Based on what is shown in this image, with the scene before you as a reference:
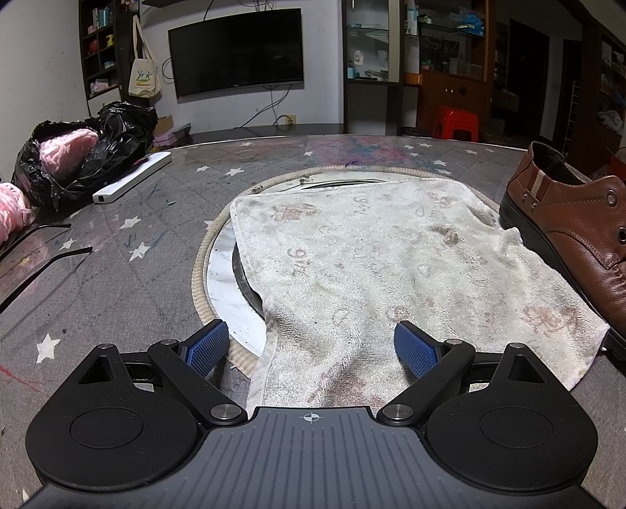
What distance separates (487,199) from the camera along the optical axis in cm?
28.4

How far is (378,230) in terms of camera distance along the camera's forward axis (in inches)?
9.45

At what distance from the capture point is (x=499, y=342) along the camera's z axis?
142 mm

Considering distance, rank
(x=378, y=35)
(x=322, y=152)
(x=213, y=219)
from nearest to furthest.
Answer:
1. (x=213, y=219)
2. (x=322, y=152)
3. (x=378, y=35)

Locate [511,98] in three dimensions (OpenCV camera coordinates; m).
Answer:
(2.838, -2.247, 2.942)

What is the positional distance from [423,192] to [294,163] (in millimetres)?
175

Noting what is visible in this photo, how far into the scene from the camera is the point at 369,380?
0.131m

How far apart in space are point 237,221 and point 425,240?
16.3 centimetres

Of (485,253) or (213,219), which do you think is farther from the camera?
(213,219)

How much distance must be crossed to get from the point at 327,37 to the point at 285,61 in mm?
369

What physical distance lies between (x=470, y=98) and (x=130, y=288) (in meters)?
2.707

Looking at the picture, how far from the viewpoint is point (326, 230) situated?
9.54 inches

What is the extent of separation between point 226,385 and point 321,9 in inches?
93.71

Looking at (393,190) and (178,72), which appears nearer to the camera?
(393,190)

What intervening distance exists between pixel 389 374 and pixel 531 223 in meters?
0.185

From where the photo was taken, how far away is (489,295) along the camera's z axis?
0.563 ft

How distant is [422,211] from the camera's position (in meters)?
0.260

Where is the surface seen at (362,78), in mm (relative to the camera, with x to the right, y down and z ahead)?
(345, -1200, 1674)

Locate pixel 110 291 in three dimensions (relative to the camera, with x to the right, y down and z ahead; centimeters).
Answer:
(-15.3, 2.5, 18.4)

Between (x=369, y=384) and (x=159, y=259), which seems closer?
(x=369, y=384)

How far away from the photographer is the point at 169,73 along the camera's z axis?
1.790 m

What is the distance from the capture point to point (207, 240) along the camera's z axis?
0.236 metres

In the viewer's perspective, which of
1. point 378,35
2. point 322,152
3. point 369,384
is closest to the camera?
point 369,384
